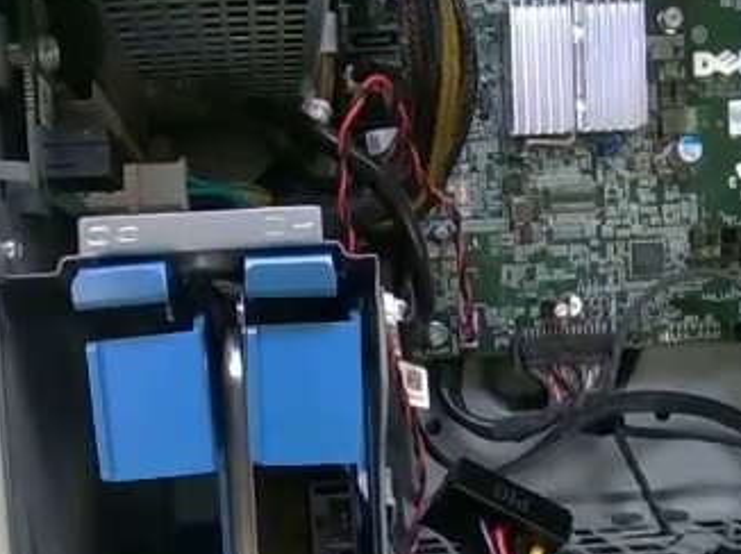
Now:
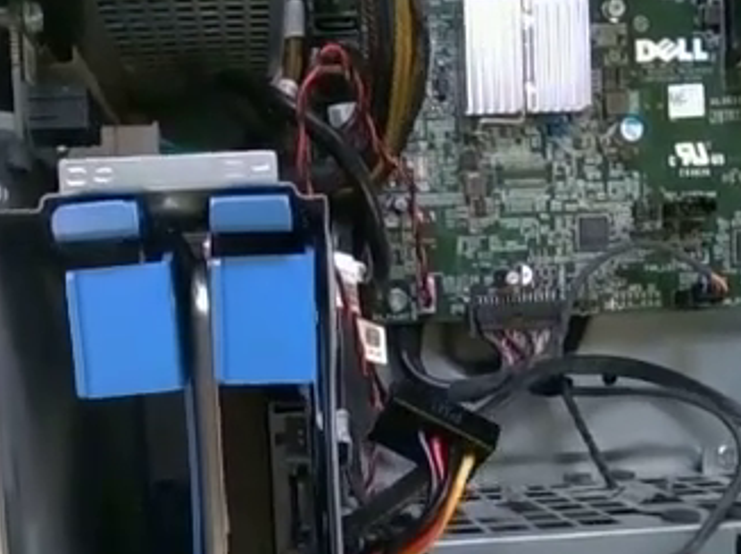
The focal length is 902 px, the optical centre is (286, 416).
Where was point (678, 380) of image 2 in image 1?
[739, 418]
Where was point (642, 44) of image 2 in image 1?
[700, 56]
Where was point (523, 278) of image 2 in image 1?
[572, 309]
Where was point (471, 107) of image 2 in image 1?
[517, 127]
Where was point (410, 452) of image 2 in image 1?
[469, 540]
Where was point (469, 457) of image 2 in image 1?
[538, 550]
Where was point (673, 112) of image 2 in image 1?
[734, 129]
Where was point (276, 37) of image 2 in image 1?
[310, 60]
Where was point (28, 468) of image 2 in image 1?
[47, 544]
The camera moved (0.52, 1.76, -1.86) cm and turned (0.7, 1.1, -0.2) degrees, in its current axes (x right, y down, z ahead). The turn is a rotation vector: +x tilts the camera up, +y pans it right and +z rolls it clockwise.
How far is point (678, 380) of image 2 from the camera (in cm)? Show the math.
Same point in image 1: (739, 418)
Lens distortion: small
With the camera's turn undone = (739, 418) rotated by (-0.7, -1.1, 0.2) degrees = (718, 430)
Disparity in y = 430 - 380 = 50 px
Pixels from centre = 430 - 416 = 14 px
Depth = (focal length * move down - pixels from centre * move ahead) / disparity = (902 * 1.76 - 14 * (-1.86)) / 50 = (1587.52 - (-26.04)) / 50 = 1613.56 / 50 = 32.3 cm
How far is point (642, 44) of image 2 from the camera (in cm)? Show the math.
Same point in image 1: (700, 56)
Lens distortion: small
With the camera's turn undone = (700, 56) rotated by (-0.7, -1.1, 0.2) degrees = (679, 73)
Disparity in x = 679 - 642 = 37 px
Pixels from centre = 679 - 286 = 393 px
Depth = (focal length * move right - pixels from centre * move ahead) / disparity = (902 * 0.52 - 393 * (-1.86)) / 37 = (469.04 - (-730.98)) / 37 = 1200.02 / 37 = 32.4 cm
